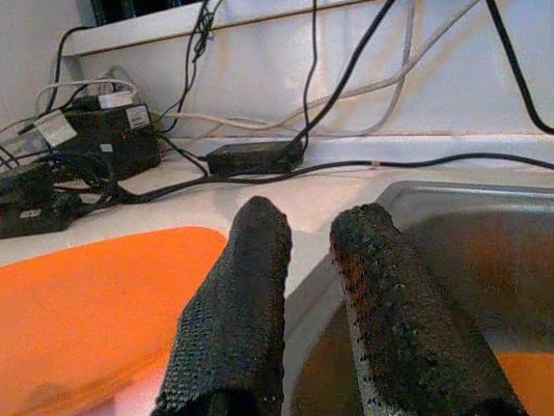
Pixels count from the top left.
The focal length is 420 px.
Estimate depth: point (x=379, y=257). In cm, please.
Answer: Around 7.8 centimeters.
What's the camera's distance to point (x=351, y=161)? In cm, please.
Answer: About 51.9 centimeters from the camera.
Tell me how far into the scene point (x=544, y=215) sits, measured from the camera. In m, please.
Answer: I'd estimate 0.357 meters.
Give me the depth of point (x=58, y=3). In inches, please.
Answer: It's about 29.4 inches away.
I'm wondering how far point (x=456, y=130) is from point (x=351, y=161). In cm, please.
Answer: Around 12.9 centimeters.
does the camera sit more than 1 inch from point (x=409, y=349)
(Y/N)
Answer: Y
